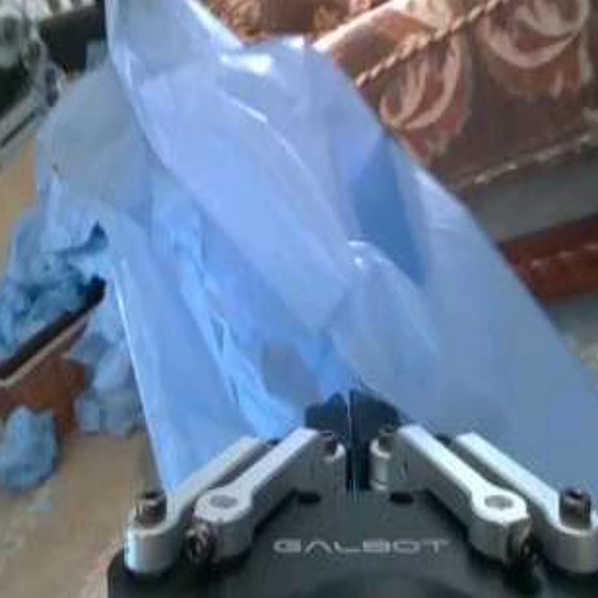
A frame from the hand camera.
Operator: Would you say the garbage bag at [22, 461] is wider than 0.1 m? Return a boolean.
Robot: True
